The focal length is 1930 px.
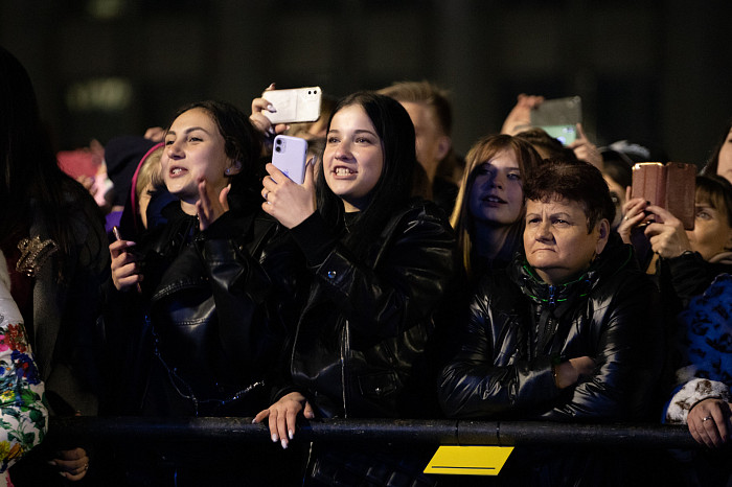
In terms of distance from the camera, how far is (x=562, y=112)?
10.3 meters

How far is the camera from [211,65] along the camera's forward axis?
34437 millimetres

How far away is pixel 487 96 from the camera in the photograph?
32281 mm

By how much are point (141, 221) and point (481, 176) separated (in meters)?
1.57

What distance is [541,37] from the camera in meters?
32.4

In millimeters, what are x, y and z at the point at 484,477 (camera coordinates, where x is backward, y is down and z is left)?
(-6121, 740, -376)

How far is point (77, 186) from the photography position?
6492 millimetres

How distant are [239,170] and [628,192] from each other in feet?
5.02

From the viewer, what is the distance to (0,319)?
473cm

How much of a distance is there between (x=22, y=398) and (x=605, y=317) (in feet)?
6.58

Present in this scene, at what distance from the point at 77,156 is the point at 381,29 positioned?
19.8m

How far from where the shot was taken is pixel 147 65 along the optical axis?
3450cm

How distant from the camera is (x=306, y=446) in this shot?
6305 millimetres

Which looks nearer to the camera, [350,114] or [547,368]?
[547,368]

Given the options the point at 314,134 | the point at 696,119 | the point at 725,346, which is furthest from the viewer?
the point at 696,119

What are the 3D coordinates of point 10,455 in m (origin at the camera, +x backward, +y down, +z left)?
(-4.54, 0.50, 0.83)

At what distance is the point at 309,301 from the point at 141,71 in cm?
2870

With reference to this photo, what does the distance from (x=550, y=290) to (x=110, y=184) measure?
570 centimetres

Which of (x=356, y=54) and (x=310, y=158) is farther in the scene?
(x=356, y=54)

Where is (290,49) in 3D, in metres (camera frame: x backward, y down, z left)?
(-33.75, -3.39, 1.32)

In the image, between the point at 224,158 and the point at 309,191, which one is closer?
the point at 309,191

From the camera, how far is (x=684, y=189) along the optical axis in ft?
23.9

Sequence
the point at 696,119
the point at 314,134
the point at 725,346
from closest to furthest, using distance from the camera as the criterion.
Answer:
the point at 725,346
the point at 314,134
the point at 696,119
